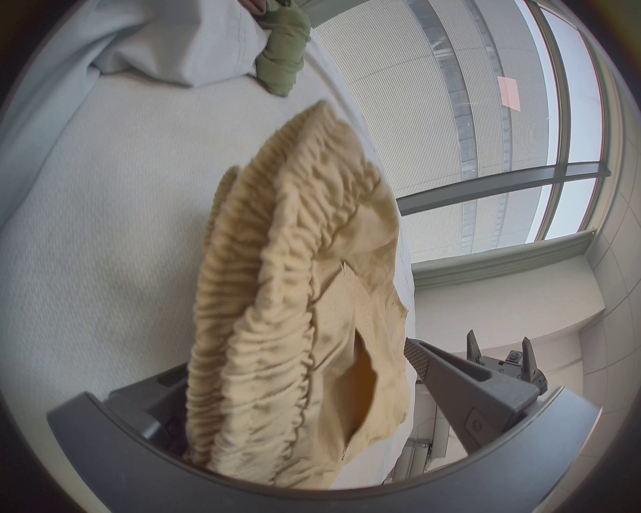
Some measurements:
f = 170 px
I'd like to know which is nearer the camera: pixel (264, 131) or pixel (458, 188).
Pixel (264, 131).
Depth ordering question: pixel (456, 345) in front of pixel (218, 171) relative to the camera?
No.
Please tell me the depth of pixel (247, 153) as seen from the camera. Measure in centimeters.
10.0 cm.
how far away is pixel (449, 204) from the camera in this shot
Measure in centimeters.
110.3 cm.
How far from the camera would you say pixel (416, 123) is (centimeters)?
83.7 cm.
